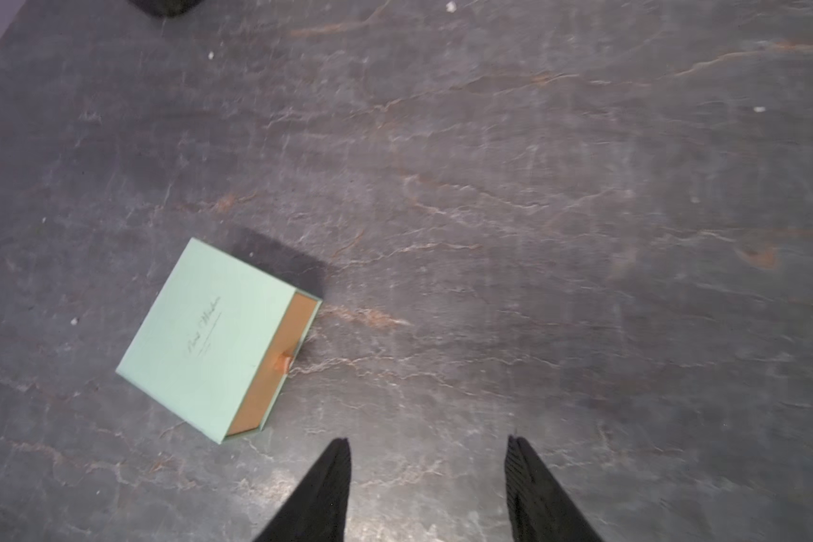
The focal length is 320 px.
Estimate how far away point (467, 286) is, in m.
0.21
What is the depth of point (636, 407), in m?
0.18
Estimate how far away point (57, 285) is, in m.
0.27
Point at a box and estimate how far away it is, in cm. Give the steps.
Pixel: (222, 333)
Edge pixels: (148, 312), (285, 378)
Span in pixels = √((285 - 148)² + (378 - 312)²) = 152 px
True span ≈ 9.6 cm
Depth = focal length · true span / span in pixels = 320 · 9.6 / 152 = 20.2 cm
